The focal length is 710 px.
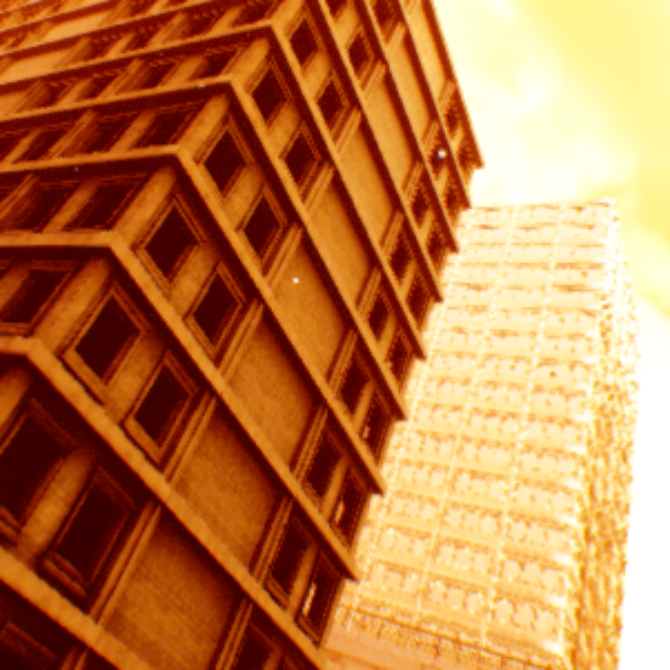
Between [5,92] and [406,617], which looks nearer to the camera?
[5,92]

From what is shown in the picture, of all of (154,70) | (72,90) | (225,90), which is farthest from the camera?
(72,90)

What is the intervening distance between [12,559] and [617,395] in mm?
74899

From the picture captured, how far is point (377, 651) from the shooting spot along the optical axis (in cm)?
4937

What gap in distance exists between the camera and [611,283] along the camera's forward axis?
76.7 meters

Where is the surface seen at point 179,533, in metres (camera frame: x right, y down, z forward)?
(-3.83, 4.56, 18.08)

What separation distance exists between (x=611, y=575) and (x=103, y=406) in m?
69.4

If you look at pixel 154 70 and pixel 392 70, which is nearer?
pixel 154 70

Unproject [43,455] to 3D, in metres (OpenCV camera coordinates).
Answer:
(-7.20, 2.82, 17.74)

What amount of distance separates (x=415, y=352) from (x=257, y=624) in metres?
12.7

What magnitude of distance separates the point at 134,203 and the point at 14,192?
15.9 feet

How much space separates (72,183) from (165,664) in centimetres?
1176

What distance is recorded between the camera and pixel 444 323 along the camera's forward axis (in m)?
76.3

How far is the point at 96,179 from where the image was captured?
17.8 m

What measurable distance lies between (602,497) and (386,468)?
1951cm

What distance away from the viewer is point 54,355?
558 inches

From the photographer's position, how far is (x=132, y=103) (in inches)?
775

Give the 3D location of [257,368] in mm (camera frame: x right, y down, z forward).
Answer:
(-2265, 784, 20534)

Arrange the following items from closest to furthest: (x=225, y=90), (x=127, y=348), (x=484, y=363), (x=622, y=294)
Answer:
(x=127, y=348) → (x=225, y=90) → (x=484, y=363) → (x=622, y=294)

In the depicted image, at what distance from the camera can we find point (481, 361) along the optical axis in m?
71.9

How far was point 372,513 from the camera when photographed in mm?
66060

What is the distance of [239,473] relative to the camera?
2011 cm

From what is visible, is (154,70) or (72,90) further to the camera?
(72,90)
